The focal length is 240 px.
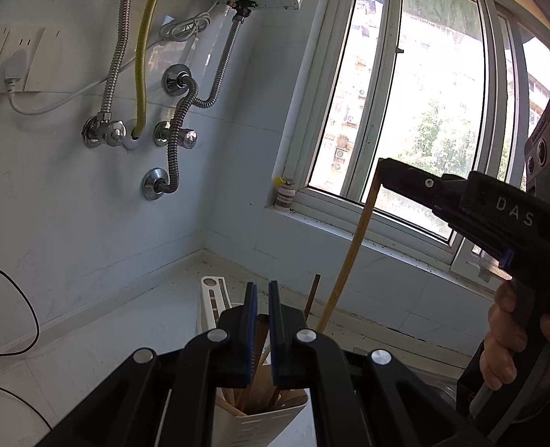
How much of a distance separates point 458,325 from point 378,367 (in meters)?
0.635

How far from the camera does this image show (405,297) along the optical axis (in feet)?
1.621

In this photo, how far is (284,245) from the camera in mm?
587

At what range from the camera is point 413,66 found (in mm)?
471

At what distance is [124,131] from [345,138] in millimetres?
518

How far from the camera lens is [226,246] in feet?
2.141

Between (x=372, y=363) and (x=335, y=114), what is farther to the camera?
(x=335, y=114)

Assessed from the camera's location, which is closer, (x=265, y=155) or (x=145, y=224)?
(x=145, y=224)

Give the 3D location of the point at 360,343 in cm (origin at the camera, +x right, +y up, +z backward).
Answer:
(21.2, -29.1, -50.1)

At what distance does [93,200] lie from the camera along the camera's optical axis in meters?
0.299

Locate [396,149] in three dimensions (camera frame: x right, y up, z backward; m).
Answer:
(0.326, 0.200, -0.553)

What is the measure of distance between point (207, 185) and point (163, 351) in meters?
0.409

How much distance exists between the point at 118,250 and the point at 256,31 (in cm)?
62.6

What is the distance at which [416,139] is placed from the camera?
0.524 metres

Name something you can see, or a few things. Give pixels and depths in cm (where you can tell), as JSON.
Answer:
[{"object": "utensil holder", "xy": [261, 425], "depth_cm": 16.1}, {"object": "darker brown chopstick", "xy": [312, 294]}]

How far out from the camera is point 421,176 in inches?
5.17

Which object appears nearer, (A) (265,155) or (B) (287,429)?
(B) (287,429)

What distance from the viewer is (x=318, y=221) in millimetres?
592
